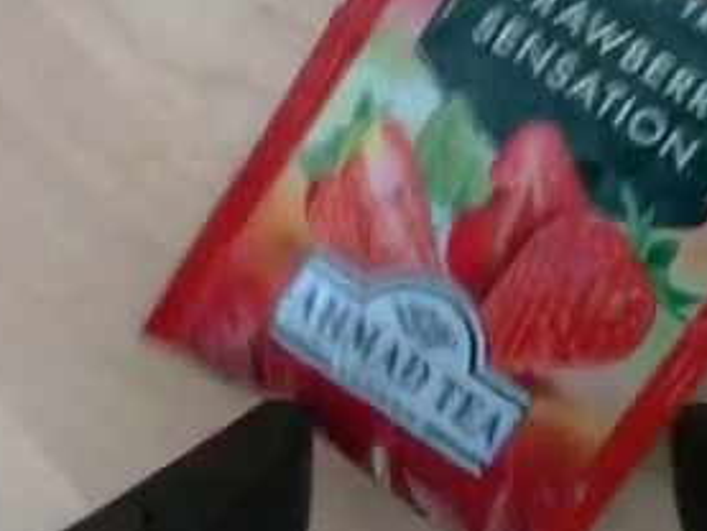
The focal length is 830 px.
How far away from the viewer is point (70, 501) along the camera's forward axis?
0.107 meters

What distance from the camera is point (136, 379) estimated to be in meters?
0.103

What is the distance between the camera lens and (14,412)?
0.351 feet

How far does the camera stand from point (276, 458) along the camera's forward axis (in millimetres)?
86

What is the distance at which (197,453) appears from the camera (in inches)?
3.37

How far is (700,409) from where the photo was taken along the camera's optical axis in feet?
0.308

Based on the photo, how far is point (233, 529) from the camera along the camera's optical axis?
7.3cm

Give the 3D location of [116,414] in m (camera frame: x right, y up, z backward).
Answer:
(-0.029, -0.019, -0.104)

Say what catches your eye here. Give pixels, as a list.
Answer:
- red strawberry tea sachet (527, 248)

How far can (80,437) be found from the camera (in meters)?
0.106
